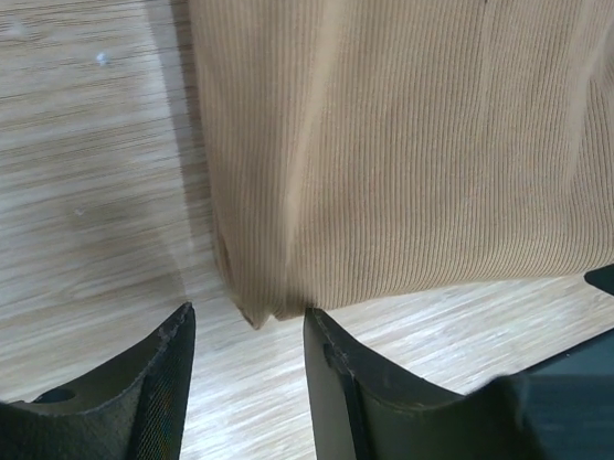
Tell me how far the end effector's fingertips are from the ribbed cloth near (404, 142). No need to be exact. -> My estimate: 8 centimetres.
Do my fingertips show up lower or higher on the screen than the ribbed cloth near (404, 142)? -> The fingertips are lower in the photo.
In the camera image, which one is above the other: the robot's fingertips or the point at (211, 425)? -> The robot's fingertips appear above the point at (211, 425) in the camera image.
